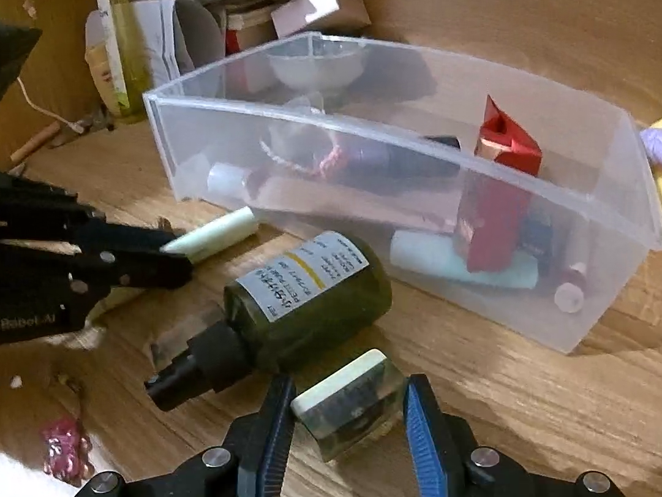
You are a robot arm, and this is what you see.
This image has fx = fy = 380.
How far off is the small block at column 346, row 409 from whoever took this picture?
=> ~10.8 centimeters
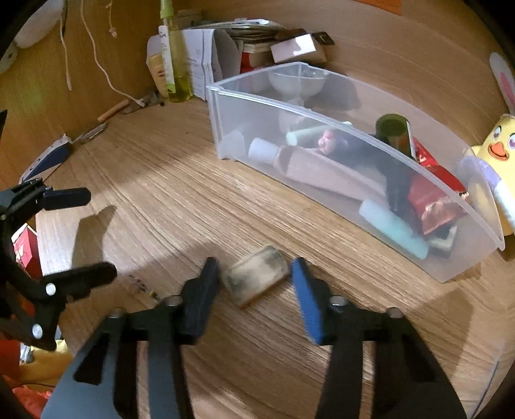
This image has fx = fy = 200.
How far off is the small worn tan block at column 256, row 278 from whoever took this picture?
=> ~11.4 centimeters
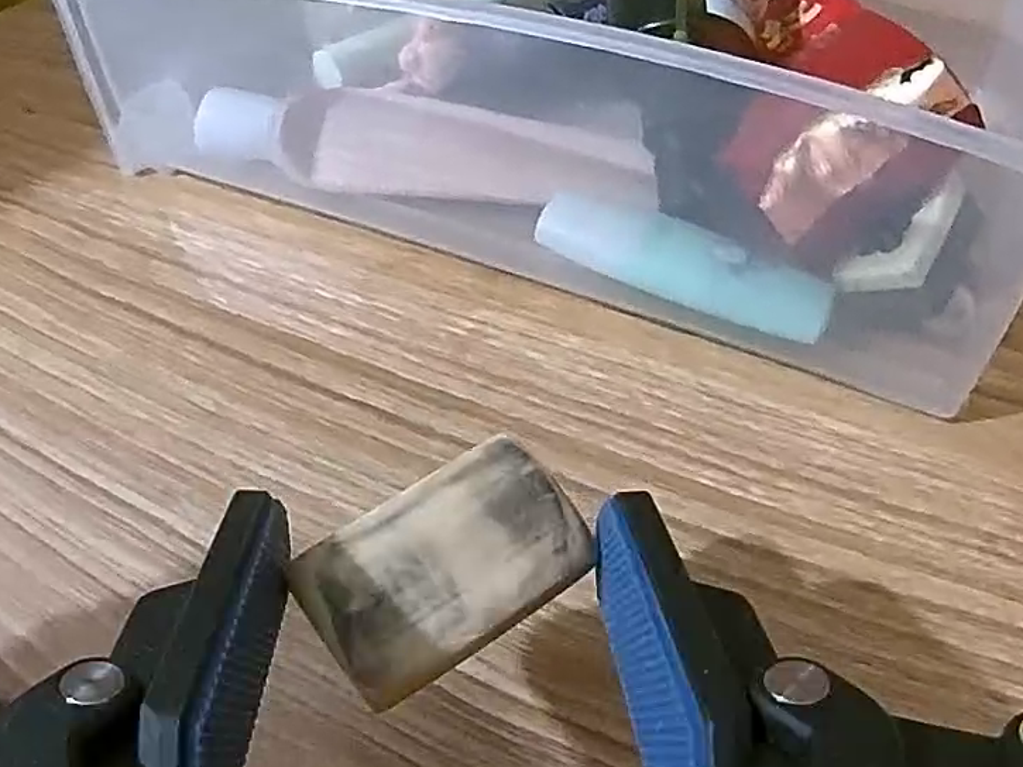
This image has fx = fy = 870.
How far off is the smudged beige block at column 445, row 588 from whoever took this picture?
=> ~11.4 centimeters
